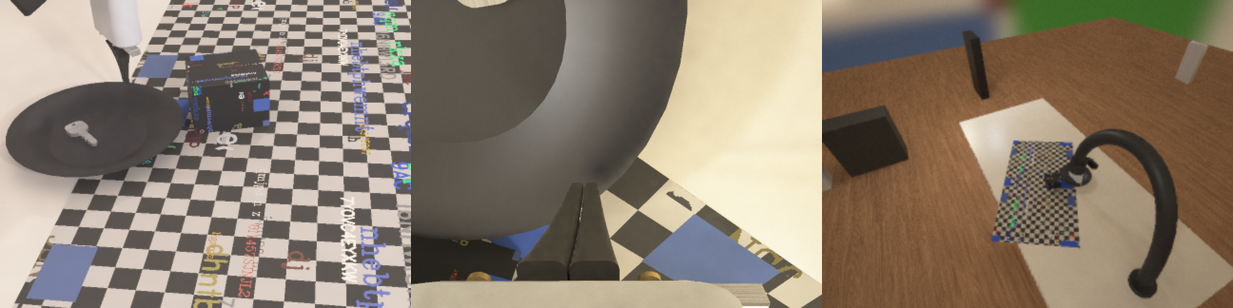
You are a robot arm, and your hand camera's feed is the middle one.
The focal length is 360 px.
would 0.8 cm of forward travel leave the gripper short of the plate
yes

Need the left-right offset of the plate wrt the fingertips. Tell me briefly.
Should be 1.9 cm to the left.

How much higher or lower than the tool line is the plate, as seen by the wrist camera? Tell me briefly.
Move 2.2 cm up.

